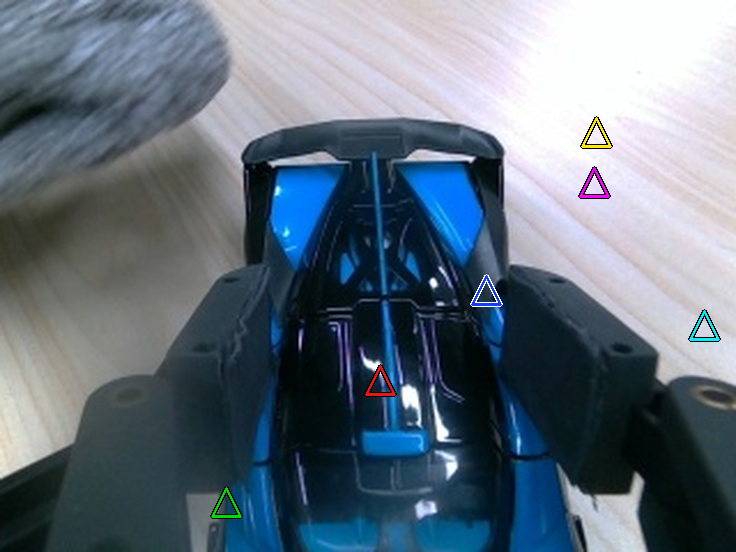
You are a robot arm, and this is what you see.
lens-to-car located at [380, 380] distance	84 mm
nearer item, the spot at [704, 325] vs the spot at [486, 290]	the spot at [486, 290]
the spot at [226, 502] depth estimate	79 mm
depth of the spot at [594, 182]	172 mm
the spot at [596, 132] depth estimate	187 mm
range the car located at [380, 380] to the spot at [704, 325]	106 mm
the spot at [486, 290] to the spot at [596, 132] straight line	122 mm
